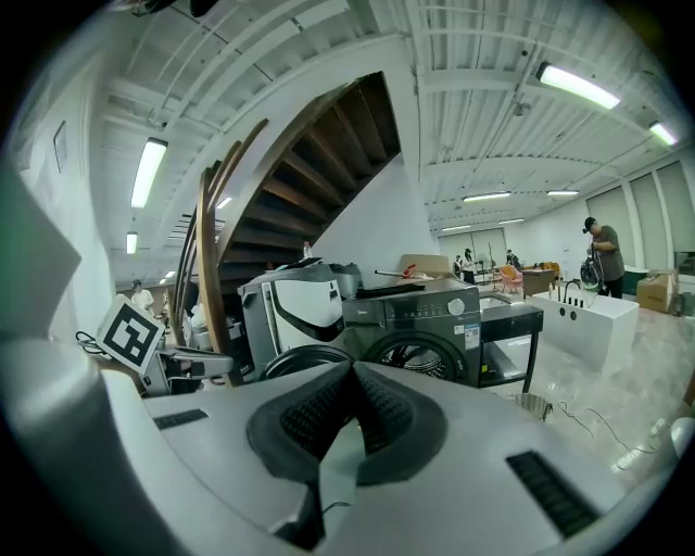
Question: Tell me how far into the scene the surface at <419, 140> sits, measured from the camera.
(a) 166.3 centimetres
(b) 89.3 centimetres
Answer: a

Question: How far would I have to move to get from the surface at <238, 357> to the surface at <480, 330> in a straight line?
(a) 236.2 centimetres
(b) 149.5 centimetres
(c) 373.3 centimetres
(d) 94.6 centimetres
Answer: a

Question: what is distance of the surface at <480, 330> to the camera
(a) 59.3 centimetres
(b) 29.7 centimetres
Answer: a

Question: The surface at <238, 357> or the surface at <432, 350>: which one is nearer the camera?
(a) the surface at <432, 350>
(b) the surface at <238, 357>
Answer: a

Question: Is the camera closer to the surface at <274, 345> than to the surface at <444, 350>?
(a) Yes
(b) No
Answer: b

